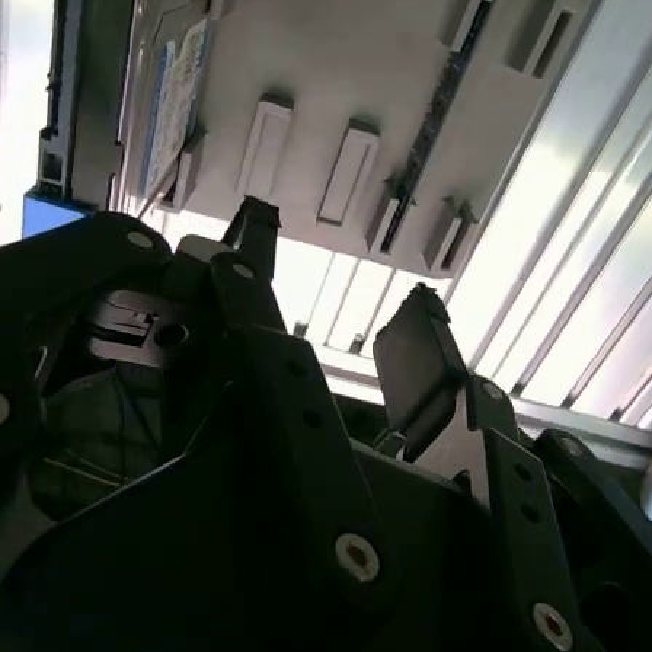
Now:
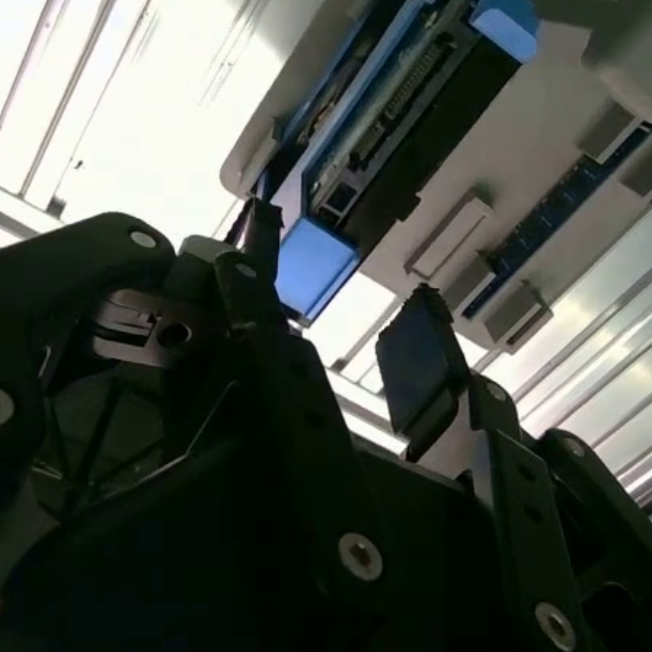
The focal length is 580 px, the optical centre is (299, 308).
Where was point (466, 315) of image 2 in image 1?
[384, 248]
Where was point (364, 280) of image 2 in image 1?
[294, 243]
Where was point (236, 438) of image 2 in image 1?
on the gripper
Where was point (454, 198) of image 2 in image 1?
[338, 139]
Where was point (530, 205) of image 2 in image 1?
[418, 119]
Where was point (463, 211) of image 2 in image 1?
[345, 147]
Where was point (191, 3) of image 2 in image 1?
[27, 32]
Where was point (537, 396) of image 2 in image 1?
[518, 315]
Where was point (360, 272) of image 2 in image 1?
[277, 235]
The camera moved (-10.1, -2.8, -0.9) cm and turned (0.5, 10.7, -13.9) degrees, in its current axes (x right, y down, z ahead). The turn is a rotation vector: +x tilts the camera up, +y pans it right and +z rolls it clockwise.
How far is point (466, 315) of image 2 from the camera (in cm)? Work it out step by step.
Same point in image 1: (384, 248)
Lens distortion: small
Corrected for the turn = (384, 248) rotated by (-0.5, -10.7, 13.9) degrees = (287, 263)
Shift in x = 287 − 466 = -179 px
Pixels from centre = 287 − 299 = -12 px
Depth = (focal length × move right − pixels from centre × move ahead) ÷ shift = (580 × (-10.1) − (-12) × (-0.9)) ÷ (-179) = (-5858 − 10.8) ÷ (-179) = -5868.8 ÷ (-179) = 32.8 cm
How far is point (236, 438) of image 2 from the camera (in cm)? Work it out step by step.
Same point in image 1: it moves with the camera, so can't triangulate
Estimated depth ≈ 8.3 cm
